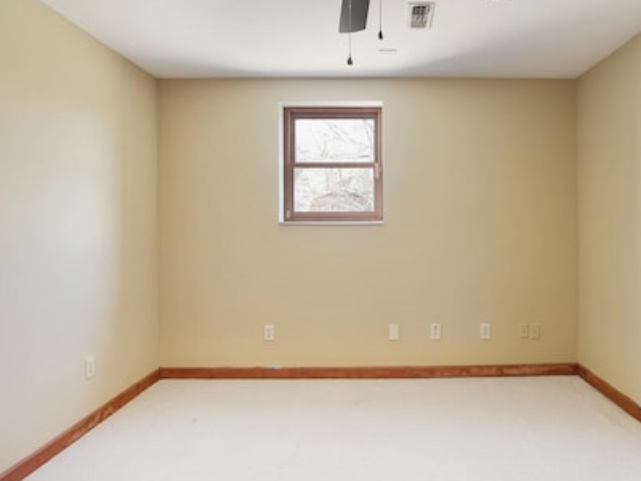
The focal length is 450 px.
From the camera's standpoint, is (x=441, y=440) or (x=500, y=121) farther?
(x=500, y=121)

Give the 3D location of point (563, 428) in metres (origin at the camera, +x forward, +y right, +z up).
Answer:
(2.41, 1.39, -1.08)

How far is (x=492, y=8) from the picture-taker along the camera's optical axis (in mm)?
2205

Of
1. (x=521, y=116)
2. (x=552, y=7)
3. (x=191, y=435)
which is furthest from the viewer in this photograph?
(x=521, y=116)

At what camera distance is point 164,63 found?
3.26 metres

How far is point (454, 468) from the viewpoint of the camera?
2.10m

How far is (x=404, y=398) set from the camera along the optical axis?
119 inches

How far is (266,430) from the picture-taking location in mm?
2663

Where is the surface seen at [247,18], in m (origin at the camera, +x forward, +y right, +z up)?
(2.49, -0.37, 1.20)

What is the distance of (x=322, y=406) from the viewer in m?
2.95

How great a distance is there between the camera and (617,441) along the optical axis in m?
2.21

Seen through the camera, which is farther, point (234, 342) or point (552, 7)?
point (234, 342)

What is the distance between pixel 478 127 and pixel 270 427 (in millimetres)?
2538

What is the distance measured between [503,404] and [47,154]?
298cm

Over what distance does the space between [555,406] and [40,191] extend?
10.4 ft

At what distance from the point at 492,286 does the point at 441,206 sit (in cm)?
74

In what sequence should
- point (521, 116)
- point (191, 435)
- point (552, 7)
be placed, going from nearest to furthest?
point (552, 7) → point (191, 435) → point (521, 116)

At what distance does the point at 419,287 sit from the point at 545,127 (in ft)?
5.21

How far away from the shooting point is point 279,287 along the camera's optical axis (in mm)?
3536

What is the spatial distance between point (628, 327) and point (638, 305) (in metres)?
0.19

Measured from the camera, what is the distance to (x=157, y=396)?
3.31m

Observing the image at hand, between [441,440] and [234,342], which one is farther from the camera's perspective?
[234,342]

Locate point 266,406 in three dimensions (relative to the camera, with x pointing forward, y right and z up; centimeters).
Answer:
(301, -32, -107)
